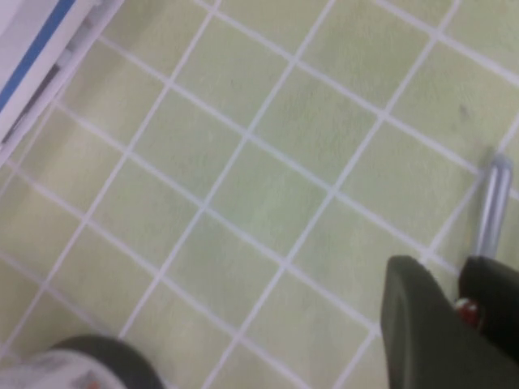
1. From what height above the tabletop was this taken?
226 millimetres
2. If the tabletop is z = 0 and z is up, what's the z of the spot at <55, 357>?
30 millimetres
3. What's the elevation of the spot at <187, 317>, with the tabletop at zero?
0 millimetres
